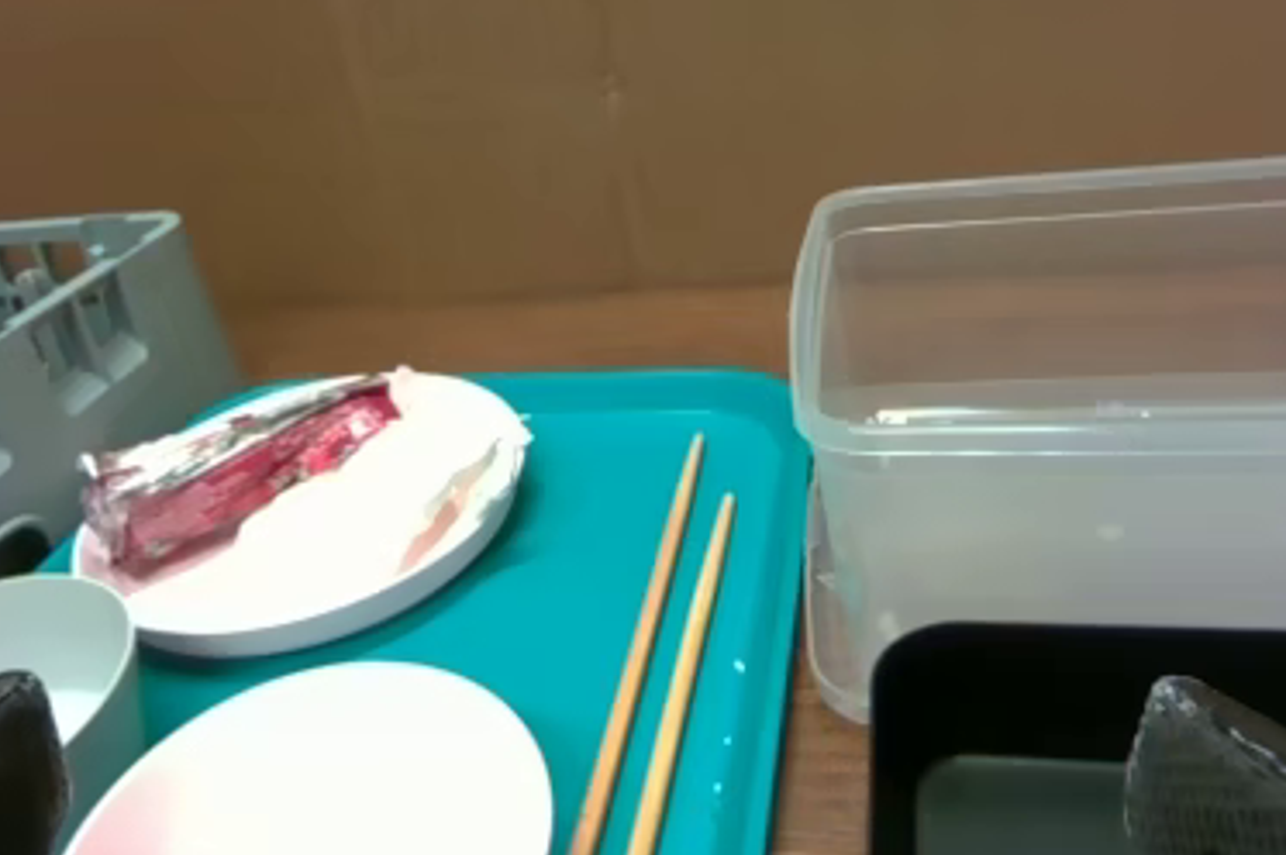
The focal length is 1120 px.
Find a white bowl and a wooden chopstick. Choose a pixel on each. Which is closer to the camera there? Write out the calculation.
White bowl: at (349, 791), depth ≈ 31.9 cm
Wooden chopstick: at (718, 542), depth ≈ 41.1 cm
Depths: 31.9 < 41.1
Closer: white bowl
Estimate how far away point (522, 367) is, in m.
0.585
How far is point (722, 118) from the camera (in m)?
0.591
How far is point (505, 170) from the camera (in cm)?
63.3
